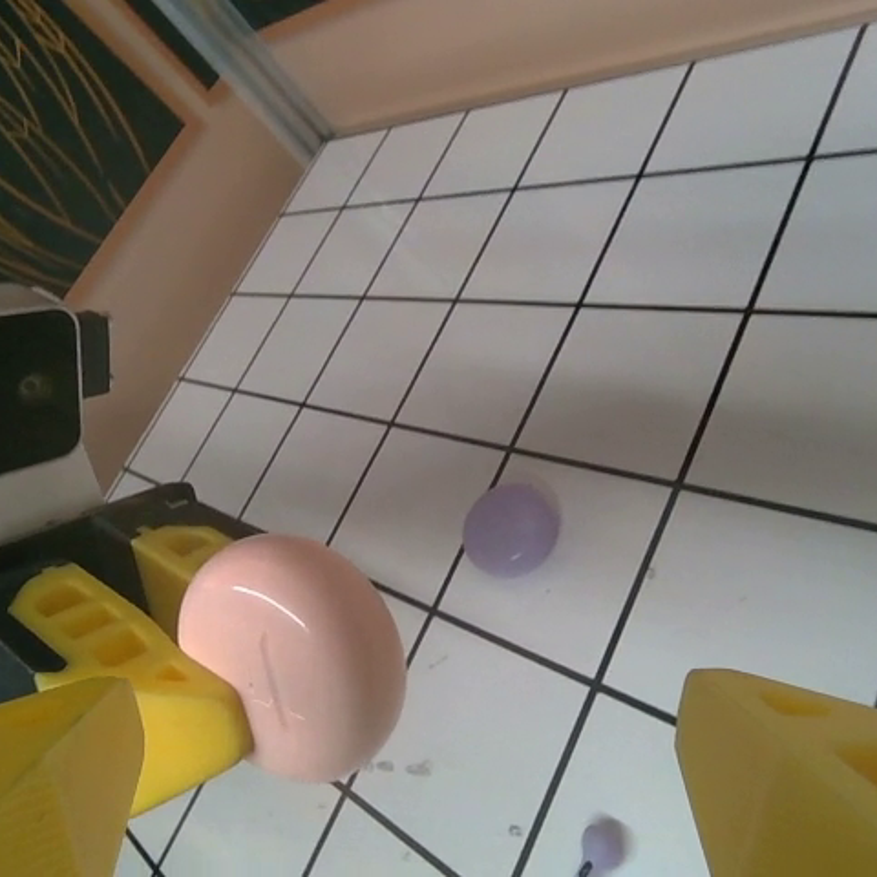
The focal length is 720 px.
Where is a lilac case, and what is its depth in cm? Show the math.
Pixel: (512, 527)
Edges: (463, 529), (560, 529)
Apparent size = 560 - 463 = 97 px
Real size ~ 4.9 cm
Distance = focal length * real size / apparent size = 720 * 4.9 / 97 = 36.4 cm
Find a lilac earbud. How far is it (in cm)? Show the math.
Pixel: (598, 843)
Edges: (581, 844), (626, 852)
Apparent size = sqrt((626 - 581)**2 + (852 - 844)**2) = 46 px
Real size ~ 1.7 cm
Distance = focal length * real size / apparent size = 720 * 1.7 / 46 = 26.6 cm
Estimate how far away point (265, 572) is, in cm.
12.9
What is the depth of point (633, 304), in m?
0.409
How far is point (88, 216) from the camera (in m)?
0.685
